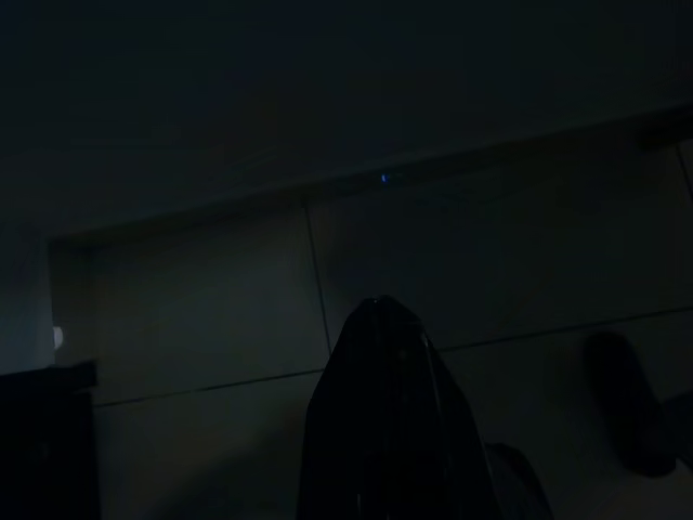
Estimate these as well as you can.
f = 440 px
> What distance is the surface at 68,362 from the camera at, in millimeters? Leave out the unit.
688
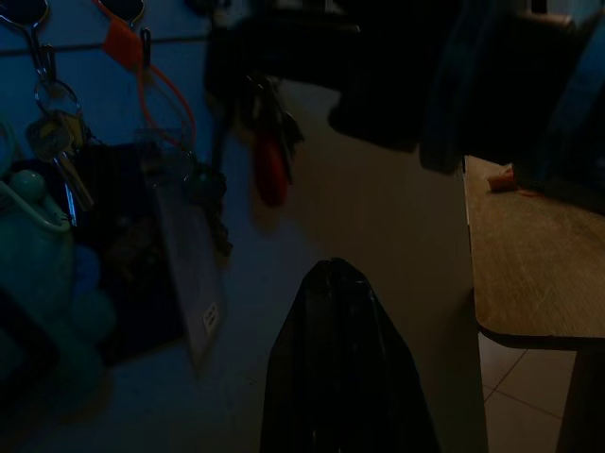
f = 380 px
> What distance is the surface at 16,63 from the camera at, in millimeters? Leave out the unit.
153
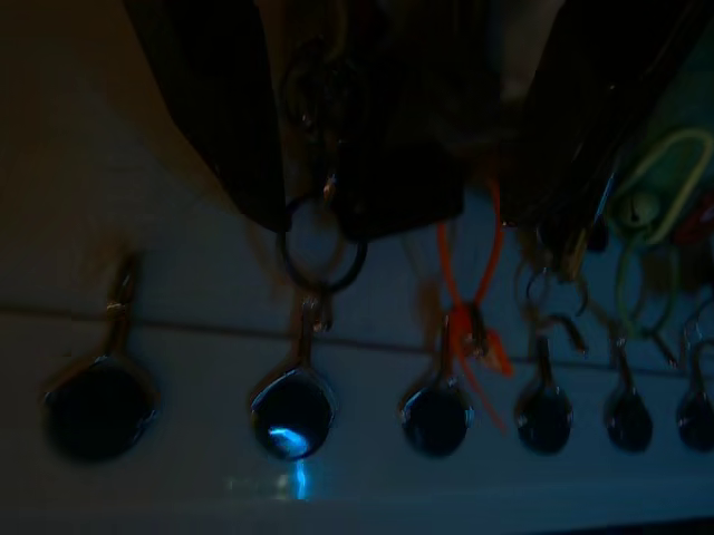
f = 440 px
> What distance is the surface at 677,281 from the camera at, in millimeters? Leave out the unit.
180
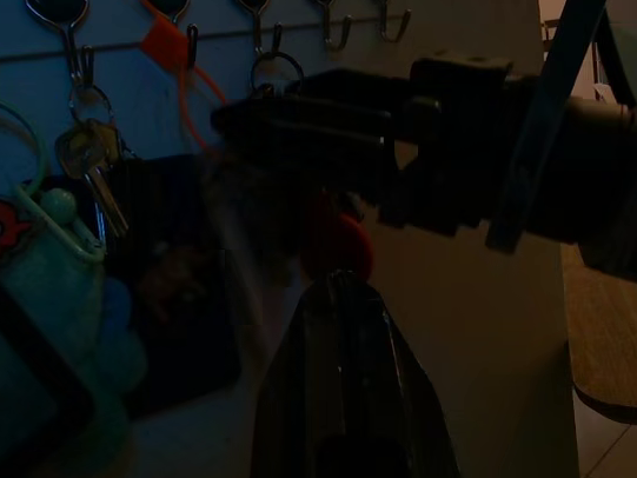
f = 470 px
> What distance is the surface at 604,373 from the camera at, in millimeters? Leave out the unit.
364
